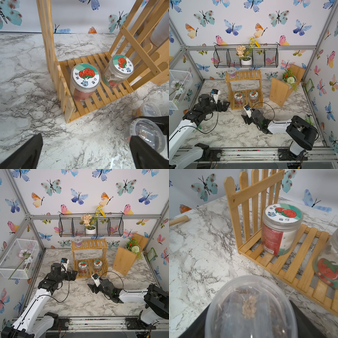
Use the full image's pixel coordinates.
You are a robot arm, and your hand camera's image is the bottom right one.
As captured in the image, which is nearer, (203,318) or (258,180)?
(203,318)

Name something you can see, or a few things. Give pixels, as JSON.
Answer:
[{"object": "clear cup", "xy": [250, 308]}]

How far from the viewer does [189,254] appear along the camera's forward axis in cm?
27.2

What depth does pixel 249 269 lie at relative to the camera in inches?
9.56

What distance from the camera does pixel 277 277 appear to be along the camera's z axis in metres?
0.217

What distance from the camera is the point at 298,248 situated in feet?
0.900

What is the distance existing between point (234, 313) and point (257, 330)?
0.066 ft

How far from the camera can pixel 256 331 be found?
6.8 cm

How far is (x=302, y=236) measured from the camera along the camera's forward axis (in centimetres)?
30.6

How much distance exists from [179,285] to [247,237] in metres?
0.205

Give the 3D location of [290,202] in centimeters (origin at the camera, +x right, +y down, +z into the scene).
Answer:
(17.7, -22.8, 46.4)

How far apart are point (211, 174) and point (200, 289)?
1.829 feet

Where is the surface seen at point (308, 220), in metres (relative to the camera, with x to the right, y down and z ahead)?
(0.208, -0.117, 0.372)

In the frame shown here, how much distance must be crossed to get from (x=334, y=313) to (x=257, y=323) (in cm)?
17.9

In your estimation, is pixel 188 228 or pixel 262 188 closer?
pixel 262 188

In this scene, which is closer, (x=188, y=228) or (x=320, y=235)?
(x=320, y=235)

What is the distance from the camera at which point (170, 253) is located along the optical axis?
10.77 inches

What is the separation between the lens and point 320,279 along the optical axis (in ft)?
0.668
